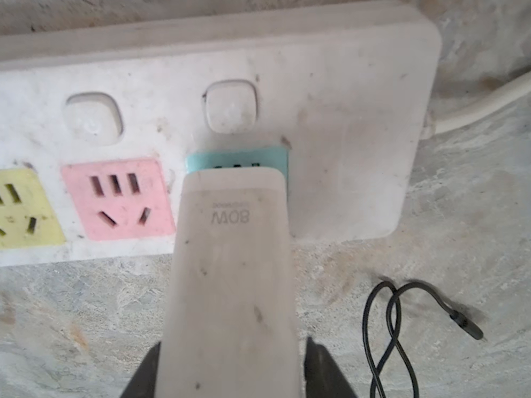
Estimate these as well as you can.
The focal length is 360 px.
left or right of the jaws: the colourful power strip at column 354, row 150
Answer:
Right
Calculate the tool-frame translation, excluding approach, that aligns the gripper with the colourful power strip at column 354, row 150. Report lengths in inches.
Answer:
1.4 inches right, 1.4 inches up
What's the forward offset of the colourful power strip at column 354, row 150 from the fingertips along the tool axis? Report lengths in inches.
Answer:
About 1.8 inches
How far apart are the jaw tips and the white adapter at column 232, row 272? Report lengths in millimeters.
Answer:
About 28 millimeters
